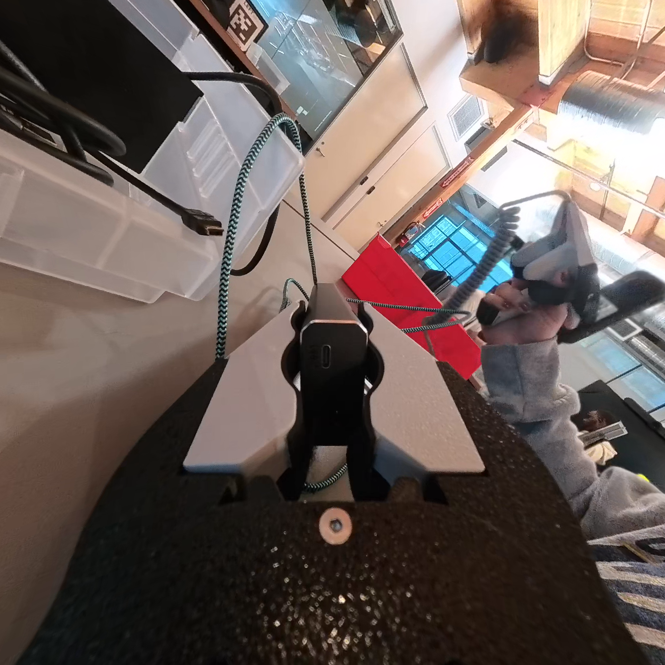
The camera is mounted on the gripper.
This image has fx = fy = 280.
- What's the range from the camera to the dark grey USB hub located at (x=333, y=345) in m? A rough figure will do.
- Approx. 0.1 meters
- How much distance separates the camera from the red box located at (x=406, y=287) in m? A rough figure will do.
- Approx. 0.5 meters
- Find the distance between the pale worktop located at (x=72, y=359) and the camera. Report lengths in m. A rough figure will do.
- Approx. 0.1 meters
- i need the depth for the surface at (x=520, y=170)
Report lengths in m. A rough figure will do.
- Approx. 4.4 meters
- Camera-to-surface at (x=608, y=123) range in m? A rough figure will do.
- Approx. 2.2 meters
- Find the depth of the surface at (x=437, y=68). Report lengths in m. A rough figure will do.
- Approx. 3.7 meters
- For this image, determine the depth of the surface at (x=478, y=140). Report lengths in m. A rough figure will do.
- Approx. 4.6 meters
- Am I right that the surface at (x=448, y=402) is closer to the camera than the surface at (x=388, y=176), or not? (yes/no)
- Yes
